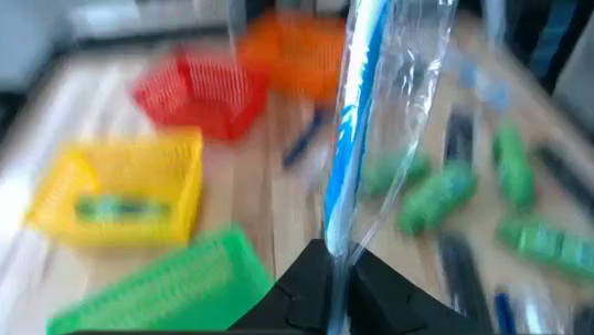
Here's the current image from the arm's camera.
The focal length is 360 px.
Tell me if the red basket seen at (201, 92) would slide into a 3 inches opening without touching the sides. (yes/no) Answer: No.
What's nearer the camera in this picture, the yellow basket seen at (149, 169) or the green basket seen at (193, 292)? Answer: green basket
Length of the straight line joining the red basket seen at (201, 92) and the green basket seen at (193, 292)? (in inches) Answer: 12.5
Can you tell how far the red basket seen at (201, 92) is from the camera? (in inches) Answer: 19.9
